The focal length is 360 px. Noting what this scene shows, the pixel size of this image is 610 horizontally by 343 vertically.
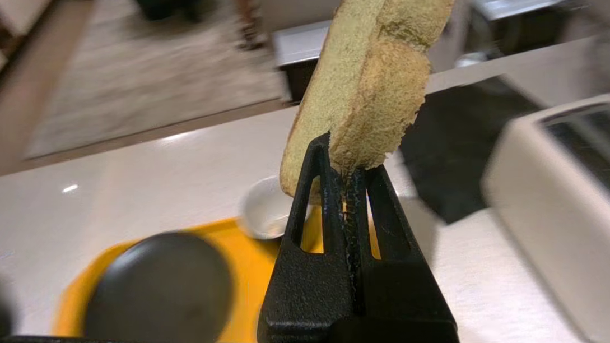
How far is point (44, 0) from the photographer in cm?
299.6

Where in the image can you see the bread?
(370, 68)

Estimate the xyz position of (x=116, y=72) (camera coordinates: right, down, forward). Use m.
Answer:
(-1.255, -0.660, 2.360)

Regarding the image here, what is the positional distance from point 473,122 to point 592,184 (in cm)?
29.1

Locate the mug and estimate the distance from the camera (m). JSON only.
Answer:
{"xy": [263, 208], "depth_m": 0.439}

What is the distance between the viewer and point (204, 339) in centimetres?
43.5

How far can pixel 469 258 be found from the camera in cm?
46.1

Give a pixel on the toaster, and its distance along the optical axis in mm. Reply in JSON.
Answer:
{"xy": [577, 204], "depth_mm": 330}

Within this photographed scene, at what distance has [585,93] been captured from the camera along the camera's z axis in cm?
59.5

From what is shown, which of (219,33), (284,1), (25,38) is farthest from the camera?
(25,38)

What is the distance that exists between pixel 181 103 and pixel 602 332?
202.9 cm

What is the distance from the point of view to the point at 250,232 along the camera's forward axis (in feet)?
1.35

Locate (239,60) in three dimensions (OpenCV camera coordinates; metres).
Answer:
(-0.412, -0.690, 2.230)

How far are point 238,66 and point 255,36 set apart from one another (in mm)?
242

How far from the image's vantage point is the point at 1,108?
2325 mm

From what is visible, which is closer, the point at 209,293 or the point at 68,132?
the point at 209,293

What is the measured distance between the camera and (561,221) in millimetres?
356

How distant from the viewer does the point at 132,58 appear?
244.2 centimetres

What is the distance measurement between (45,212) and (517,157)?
0.72 m

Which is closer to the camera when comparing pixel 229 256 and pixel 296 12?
pixel 229 256
